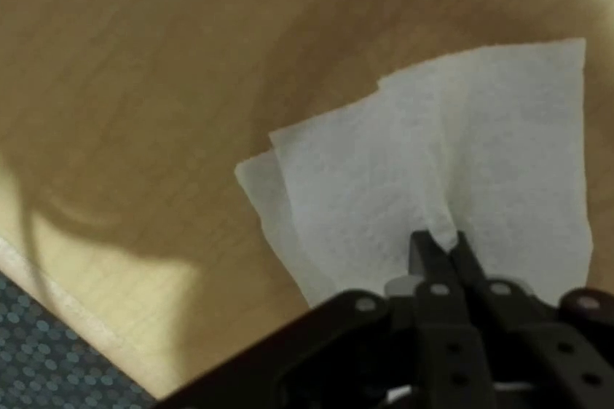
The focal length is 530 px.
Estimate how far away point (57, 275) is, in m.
0.213
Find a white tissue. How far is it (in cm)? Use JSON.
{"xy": [350, 189], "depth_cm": 17.8}
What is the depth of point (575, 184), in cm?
17.5
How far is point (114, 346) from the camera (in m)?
0.223
